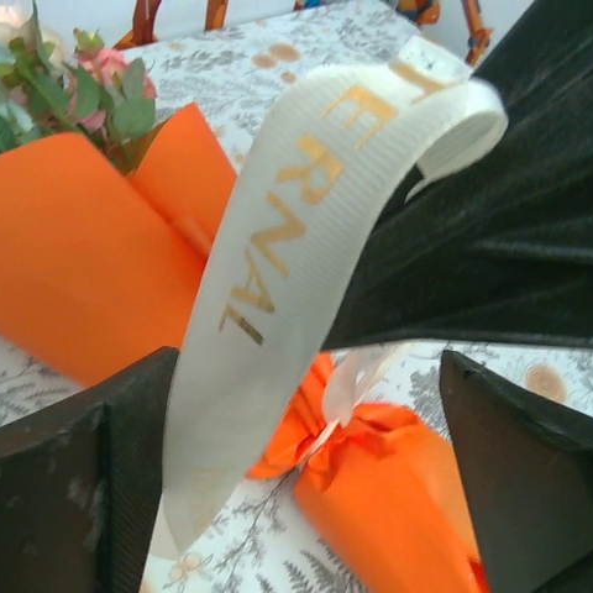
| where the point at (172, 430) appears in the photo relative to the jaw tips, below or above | Below. |
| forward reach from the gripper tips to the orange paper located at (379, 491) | 1 centimeter. |
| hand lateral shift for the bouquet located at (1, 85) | Left by 22 centimeters. |
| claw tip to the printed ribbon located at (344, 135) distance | 9 centimeters. |
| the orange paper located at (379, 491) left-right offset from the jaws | Right by 4 centimeters. |
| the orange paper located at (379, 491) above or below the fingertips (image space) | Below. |
